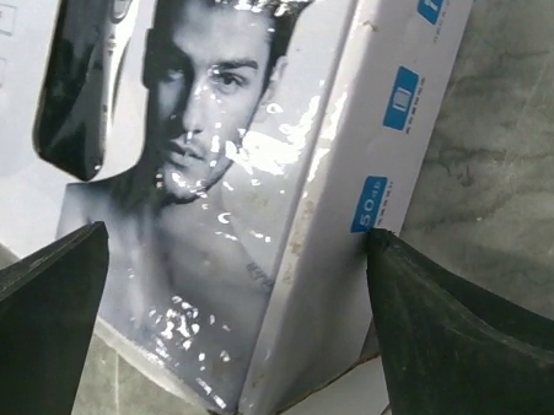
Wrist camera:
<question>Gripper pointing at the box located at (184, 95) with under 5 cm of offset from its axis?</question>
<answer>yes</answer>
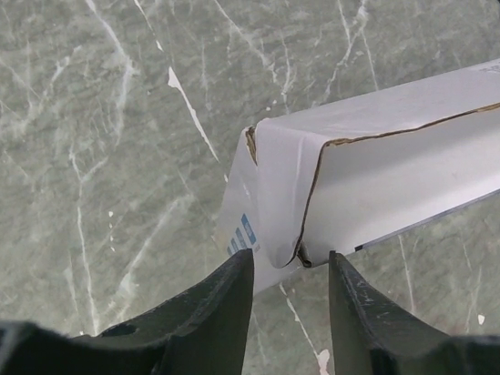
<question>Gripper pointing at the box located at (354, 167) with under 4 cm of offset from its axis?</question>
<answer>yes</answer>
